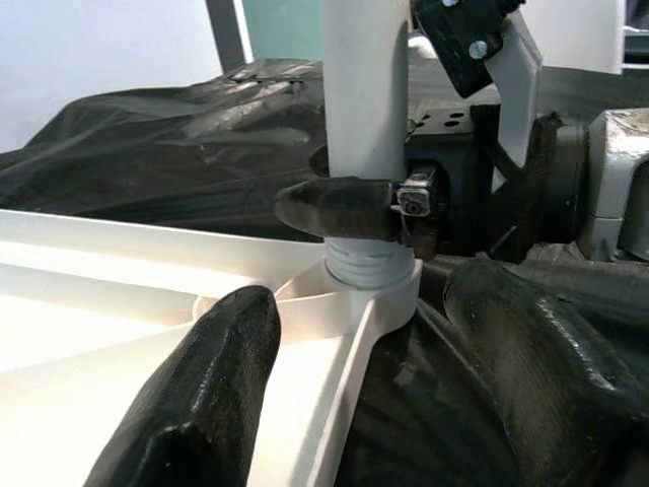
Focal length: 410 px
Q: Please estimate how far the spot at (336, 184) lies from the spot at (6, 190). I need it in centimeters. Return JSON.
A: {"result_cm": 33}
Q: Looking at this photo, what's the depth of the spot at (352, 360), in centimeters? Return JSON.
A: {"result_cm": 17}
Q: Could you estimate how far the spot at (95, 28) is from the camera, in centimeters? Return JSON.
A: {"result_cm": 52}
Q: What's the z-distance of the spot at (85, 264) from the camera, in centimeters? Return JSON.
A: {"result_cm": 26}
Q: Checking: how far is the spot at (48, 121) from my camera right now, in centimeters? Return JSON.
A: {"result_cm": 50}
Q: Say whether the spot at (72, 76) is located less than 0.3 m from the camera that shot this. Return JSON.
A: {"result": false}
